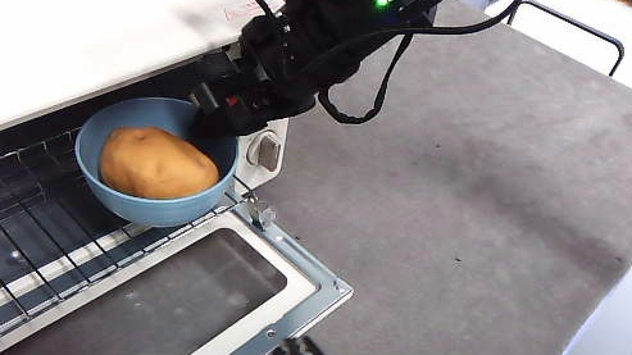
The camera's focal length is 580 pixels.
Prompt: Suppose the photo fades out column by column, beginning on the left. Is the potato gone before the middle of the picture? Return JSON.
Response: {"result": "yes"}

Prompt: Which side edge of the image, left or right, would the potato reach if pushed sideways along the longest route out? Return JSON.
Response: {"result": "right"}

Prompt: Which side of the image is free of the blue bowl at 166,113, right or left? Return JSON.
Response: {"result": "right"}

